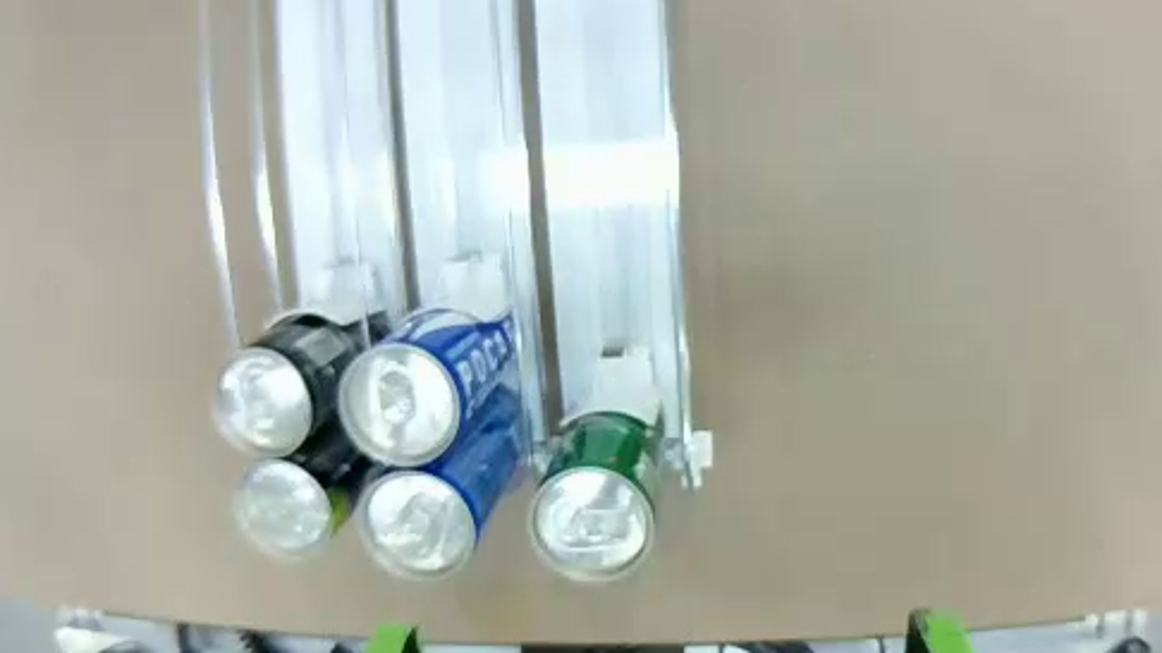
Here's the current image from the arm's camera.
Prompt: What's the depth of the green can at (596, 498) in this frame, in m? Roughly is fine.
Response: Looks like 0.35 m.

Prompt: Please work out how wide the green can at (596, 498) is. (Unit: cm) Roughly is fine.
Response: It measures about 5 cm.

